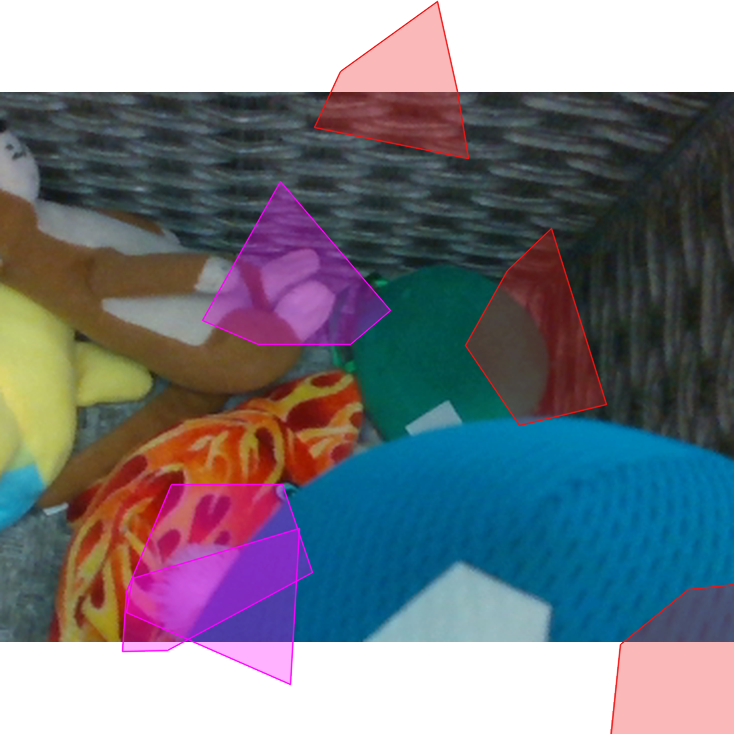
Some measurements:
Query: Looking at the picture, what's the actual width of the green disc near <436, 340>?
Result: 10.0 centimeters
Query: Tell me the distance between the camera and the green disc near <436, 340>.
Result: 60.4 centimeters
